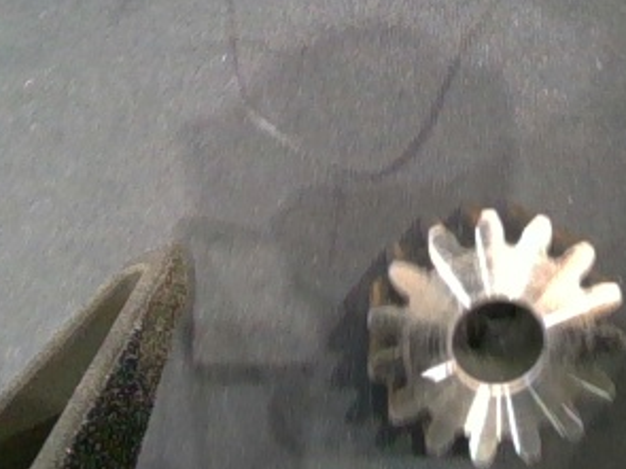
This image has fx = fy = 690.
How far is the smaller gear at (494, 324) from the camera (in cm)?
11.4
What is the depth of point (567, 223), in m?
0.131
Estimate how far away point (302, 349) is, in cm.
13.6
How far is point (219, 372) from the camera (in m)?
0.137
